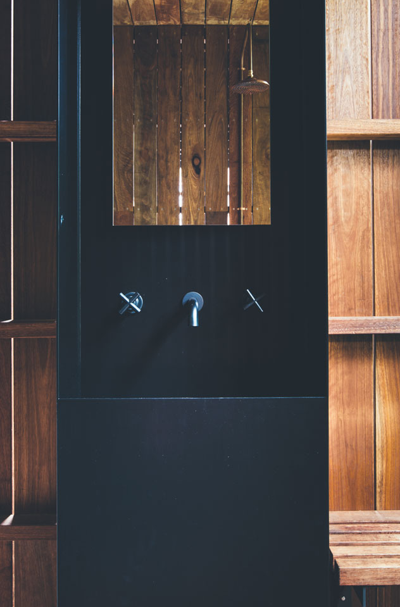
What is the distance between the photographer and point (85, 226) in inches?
55.5

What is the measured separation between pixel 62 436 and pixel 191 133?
0.74 metres

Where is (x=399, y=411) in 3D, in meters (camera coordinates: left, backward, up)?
(-0.61, -1.75, -0.33)

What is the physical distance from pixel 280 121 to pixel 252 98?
0.09 m

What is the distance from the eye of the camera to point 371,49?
1729 millimetres

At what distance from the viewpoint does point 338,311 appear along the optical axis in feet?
5.76

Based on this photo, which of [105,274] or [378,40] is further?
[378,40]

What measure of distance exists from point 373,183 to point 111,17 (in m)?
0.87

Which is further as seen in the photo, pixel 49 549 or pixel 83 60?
pixel 49 549

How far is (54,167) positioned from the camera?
1.79 meters

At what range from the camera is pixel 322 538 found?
4.22 ft

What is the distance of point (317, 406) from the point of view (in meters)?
1.28

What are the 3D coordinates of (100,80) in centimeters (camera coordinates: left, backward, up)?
(23, -139, 53)

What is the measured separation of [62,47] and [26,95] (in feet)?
1.59

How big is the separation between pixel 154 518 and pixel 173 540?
0.06 metres

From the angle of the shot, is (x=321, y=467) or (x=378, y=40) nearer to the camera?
(x=321, y=467)

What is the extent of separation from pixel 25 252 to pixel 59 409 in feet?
2.21

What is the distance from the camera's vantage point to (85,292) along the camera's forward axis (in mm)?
1411

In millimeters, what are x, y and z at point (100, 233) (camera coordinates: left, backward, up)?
(233, -1403, 165)

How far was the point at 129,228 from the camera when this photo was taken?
4.59 feet

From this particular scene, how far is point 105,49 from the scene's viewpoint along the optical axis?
4.58 feet
